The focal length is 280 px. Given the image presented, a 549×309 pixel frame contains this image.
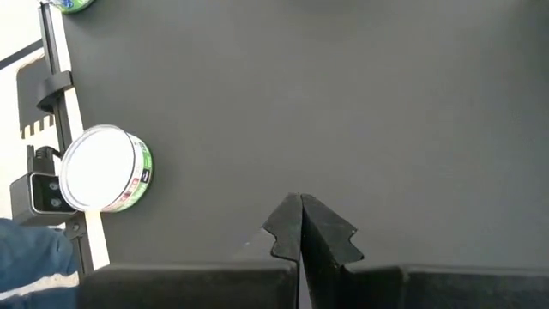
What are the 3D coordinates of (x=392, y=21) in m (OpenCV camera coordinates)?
(0.112, -0.131, 0.272)

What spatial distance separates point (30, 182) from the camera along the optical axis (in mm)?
259

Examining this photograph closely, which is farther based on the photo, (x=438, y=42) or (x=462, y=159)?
(x=438, y=42)

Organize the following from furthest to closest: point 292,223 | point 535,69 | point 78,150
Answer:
point 78,150 → point 535,69 → point 292,223

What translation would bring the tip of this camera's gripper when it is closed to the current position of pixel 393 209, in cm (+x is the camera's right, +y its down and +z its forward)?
(8.4, 2.5, 12.0)

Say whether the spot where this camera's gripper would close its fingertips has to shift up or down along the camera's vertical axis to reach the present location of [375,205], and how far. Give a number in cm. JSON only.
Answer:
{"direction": "down", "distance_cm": 2.3}

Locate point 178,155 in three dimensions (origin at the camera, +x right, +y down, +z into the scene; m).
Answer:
(-0.103, 0.000, 0.287)

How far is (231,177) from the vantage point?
0.268m

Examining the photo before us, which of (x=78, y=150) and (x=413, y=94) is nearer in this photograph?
(x=413, y=94)

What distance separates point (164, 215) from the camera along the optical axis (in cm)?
27.5

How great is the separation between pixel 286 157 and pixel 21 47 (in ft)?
7.467

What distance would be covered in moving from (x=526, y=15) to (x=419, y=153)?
0.158 metres

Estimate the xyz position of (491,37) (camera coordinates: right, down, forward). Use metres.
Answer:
(0.190, -0.106, 0.246)

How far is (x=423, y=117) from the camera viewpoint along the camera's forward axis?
0.794 ft

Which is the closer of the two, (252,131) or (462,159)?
(462,159)

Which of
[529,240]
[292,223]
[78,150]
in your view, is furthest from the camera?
[78,150]

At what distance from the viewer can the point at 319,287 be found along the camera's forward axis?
7.5 centimetres

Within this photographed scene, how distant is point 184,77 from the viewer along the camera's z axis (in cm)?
31.2

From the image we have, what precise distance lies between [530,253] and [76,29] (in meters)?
0.546

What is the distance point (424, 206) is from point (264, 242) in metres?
0.201

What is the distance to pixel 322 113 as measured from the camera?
0.264 meters

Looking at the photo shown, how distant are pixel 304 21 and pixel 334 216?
0.877ft

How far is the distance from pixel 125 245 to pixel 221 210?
0.107 m

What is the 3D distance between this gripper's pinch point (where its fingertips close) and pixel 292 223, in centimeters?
3.4

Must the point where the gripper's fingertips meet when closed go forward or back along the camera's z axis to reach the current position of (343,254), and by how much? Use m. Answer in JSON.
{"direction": "back", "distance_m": 0.048}

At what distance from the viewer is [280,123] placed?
0.889ft

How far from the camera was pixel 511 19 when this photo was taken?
0.247 m
